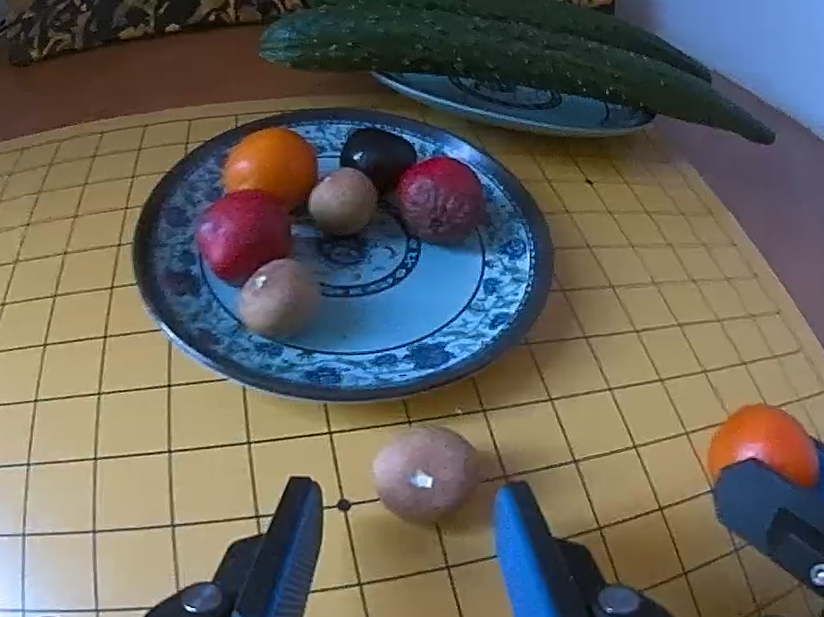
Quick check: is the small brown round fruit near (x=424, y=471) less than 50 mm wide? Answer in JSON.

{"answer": true}

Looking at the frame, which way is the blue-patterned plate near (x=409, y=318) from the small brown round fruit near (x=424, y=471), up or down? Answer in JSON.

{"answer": "up"}

